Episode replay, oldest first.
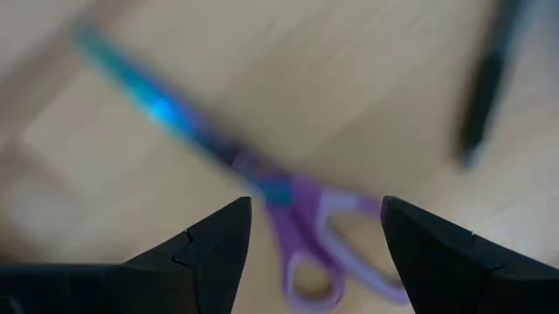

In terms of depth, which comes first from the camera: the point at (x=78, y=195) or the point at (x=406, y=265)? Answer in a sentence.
The point at (x=406, y=265) is closer to the camera.
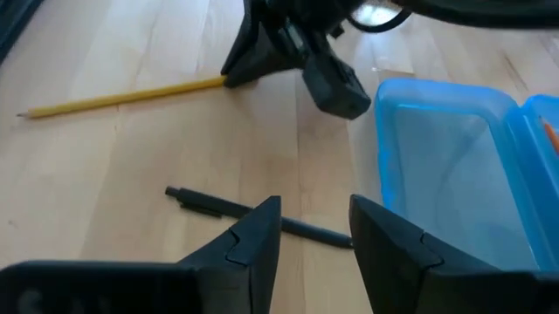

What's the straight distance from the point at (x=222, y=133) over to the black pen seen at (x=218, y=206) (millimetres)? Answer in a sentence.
I get 65 millimeters.
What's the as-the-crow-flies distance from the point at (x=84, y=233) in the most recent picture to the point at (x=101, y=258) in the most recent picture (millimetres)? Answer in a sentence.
The distance is about 20 millimeters.
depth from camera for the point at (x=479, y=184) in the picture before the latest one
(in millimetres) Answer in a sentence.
That's 140 millimeters.
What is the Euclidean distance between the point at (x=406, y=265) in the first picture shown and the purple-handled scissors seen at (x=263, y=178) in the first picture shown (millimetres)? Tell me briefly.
Estimated: 67 millimeters.
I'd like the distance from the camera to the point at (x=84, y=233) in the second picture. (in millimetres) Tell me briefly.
Somewhere near 176 millimeters.
